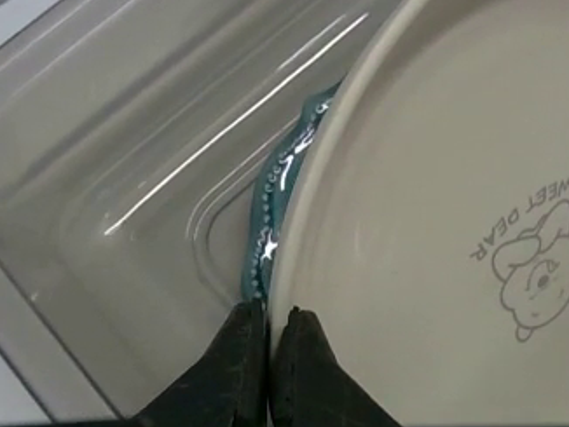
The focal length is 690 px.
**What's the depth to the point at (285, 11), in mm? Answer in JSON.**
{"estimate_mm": 335}

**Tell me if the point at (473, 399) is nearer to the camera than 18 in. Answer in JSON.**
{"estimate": true}

